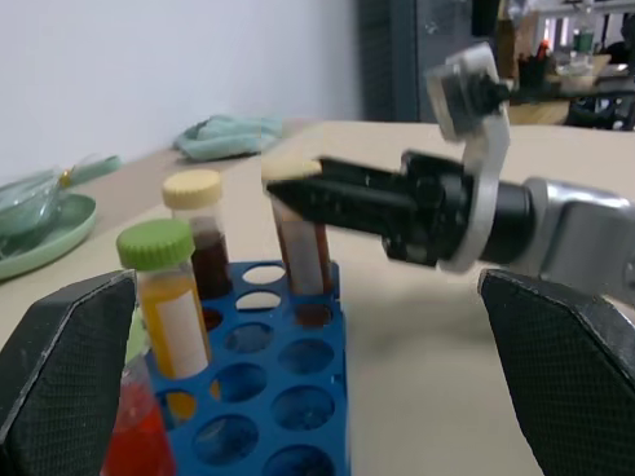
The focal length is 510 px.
How wide must the gripper open to fit around the green cap @ 153,245? Round it.
Answer: 0.03m
Which object has the greater depth, the blue rack or the white label @ 179,313?
Answer: The white label
Find the depth of the green cap @ 153,245. Round it.
Answer: 0.21m
Would a ruler show the white label @ 179,313 as wider than 0.039m?
Answer: No
